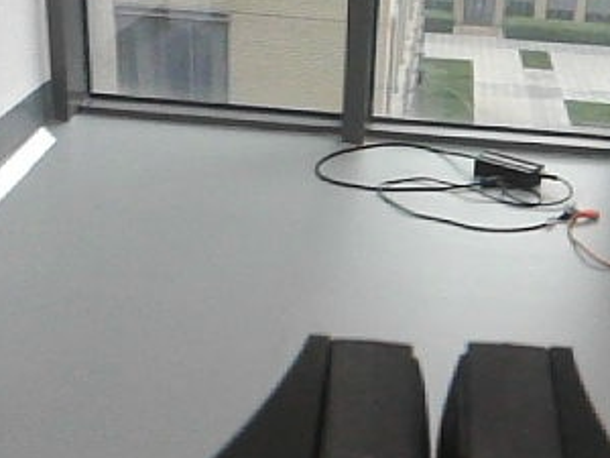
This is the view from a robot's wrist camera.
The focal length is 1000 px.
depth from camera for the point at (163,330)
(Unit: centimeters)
Depth: 188.9 cm.
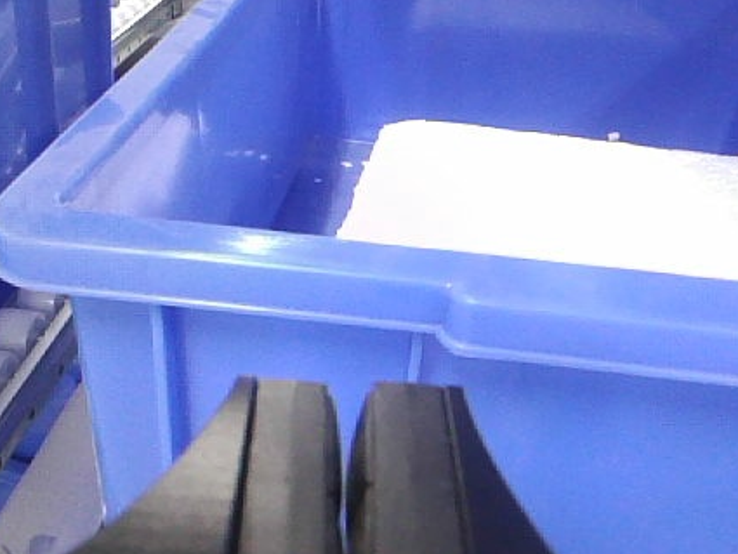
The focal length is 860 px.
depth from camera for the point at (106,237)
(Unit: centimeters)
Depth: 19.5 cm.
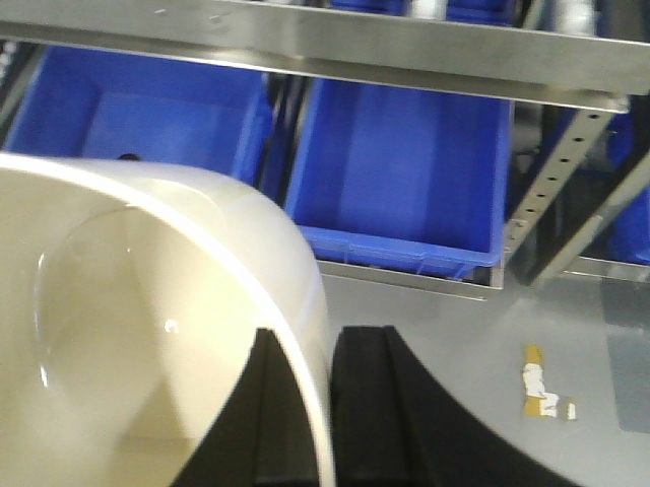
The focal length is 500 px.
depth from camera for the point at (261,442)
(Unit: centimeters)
Depth: 7.3 cm.
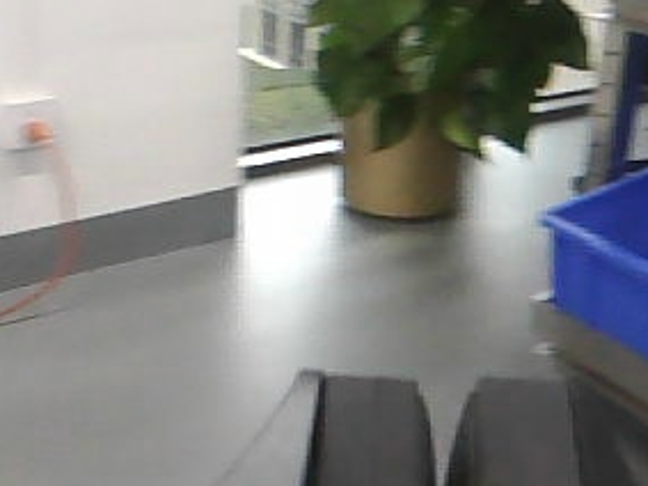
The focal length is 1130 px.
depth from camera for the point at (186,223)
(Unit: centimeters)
Depth: 225.0 cm.
